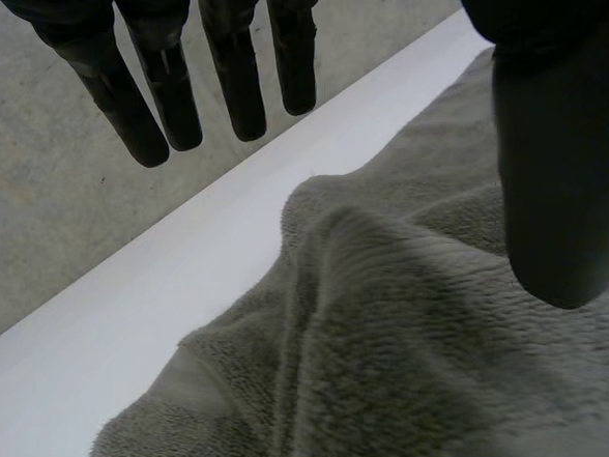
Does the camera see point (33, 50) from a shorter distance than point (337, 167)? no
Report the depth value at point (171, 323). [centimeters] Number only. 36.0
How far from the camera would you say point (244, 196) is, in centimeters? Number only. 54.3
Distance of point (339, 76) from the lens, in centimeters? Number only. 78.0
